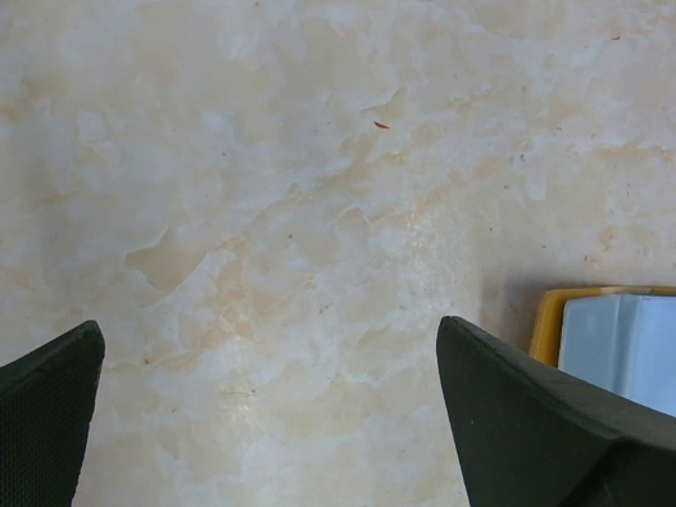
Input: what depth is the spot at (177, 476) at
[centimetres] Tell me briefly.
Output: The z-distance from the camera to the spot at (177, 476) is 30.1 cm.
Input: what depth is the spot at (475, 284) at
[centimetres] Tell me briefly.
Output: The z-distance from the camera to the spot at (475, 284) is 33.4 cm.
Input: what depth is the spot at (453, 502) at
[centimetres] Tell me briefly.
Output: The z-distance from the camera to the spot at (453, 502) is 34.4 cm.
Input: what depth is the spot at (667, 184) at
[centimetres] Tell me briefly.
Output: The z-distance from the camera to the spot at (667, 184) is 36.0 cm.
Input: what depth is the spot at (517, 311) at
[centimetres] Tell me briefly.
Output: The z-distance from the camera to the spot at (517, 311) is 34.3 cm.
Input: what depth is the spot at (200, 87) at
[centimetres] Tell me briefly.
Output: The z-distance from the camera to the spot at (200, 87) is 28.7 cm.
